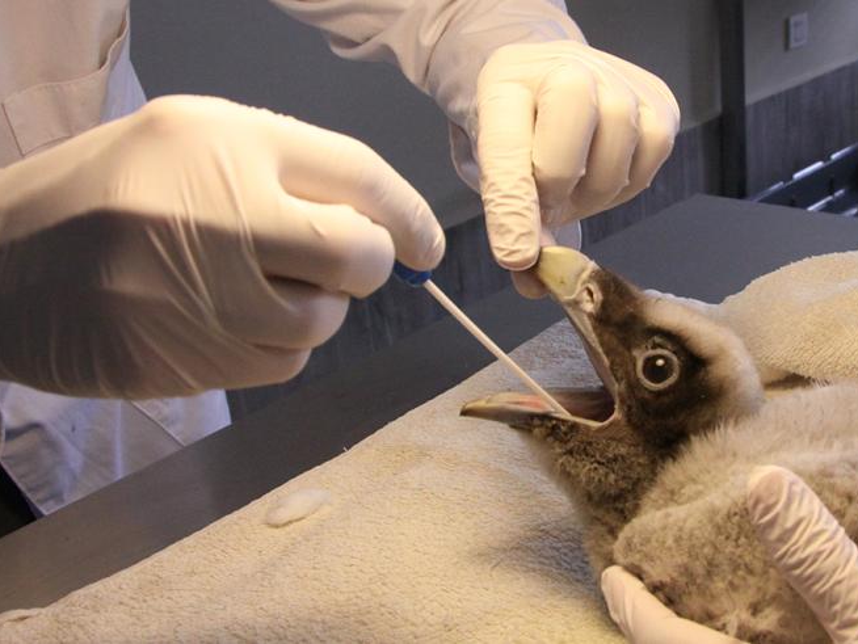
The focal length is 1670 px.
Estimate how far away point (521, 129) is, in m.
0.87
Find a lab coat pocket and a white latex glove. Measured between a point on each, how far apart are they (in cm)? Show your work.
Lab coat pocket: at (75, 100), depth: about 98.7 cm
White latex glove: at (563, 140), depth: about 85.8 cm
Gap across the image: about 28.9 cm
Depth gap = 98.7 - 85.8 = 12.9 cm
Total distance = sqrt(gap across the image^2 + depth gap^2) = sqrt(28.9^2 + 12.9^2) = 31.6 cm
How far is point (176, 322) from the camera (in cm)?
67.5
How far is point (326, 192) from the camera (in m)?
0.69
